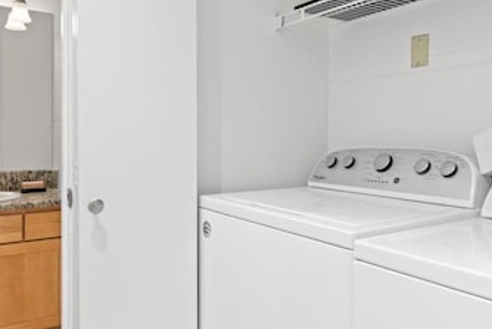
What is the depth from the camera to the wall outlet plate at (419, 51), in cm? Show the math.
Opposite edges: (419, 34), (419, 68)
True size across the line of sight ≈ 12.1 cm
Apparent size = 68 - 34 = 34 px
Focal length ≈ 450 px
Depth = focal length × true size / apparent size = 450 × 12.1 / 34 = 160.1 cm
